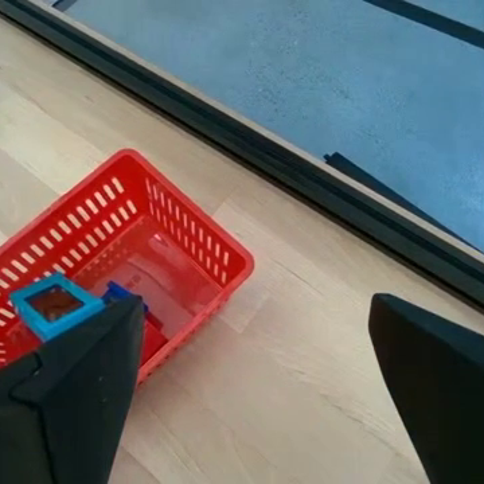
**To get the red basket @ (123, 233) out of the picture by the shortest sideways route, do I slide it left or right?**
left

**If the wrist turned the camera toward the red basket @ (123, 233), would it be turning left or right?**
left

